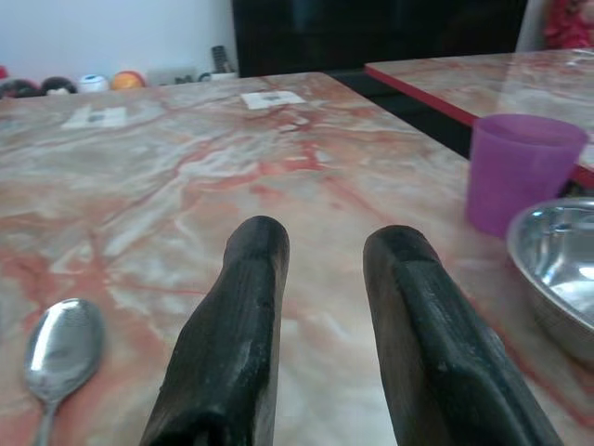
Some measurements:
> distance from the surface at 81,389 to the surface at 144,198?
21.1 cm
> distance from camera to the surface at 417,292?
6.8 cm
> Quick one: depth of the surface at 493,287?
25.0 cm
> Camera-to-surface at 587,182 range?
37.9 cm
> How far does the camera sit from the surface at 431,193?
36.3 cm
